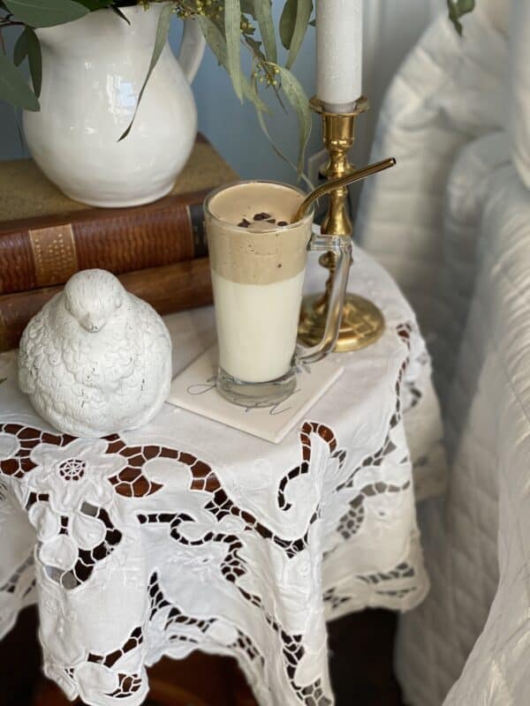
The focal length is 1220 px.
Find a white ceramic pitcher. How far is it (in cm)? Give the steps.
Pixel: (109, 108)
Endpoints: (100, 205), (128, 7)
Apparent size = √((128 − 100)² + (205 − 7)²) = 200 px
Actual size ≈ 14.7 cm
Distance from the camera = focal length × actual size ÷ apparent size = 1220 × 14.7 ÷ 200 = 89.7 cm
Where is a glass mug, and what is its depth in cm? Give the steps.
Pixel: (266, 289)
Endpoints: (262, 181), (268, 405)
Apparent size = √((268 − 262)² + (405 − 181)²) = 224 px
Actual size ≈ 15.8 cm
Distance from the camera = focal length × actual size ÷ apparent size = 1220 × 15.8 ÷ 224 = 86.1 cm
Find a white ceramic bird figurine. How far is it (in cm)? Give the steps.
Pixel: (96, 357)
Endpoints: (89, 271), (102, 435)
Apparent size = √((102 − 89)² + (435 − 271)²) = 165 px
Actual size ≈ 11.1 cm
Distance from the camera = focal length × actual size ÷ apparent size = 1220 × 11.1 ÷ 165 = 82.1 cm
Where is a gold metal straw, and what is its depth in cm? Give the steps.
Pixel: (340, 184)
Endpoints: (291, 219), (392, 157)
Apparent size = √((392 − 291)² + (219 − 157)²) = 119 px
Actual size ≈ 8.0 cm
Distance from the camera = focal length × actual size ÷ apparent size = 1220 × 8.0 ÷ 119 = 82.0 cm
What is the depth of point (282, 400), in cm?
88.9
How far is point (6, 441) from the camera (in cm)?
84.6
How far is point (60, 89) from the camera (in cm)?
88.6
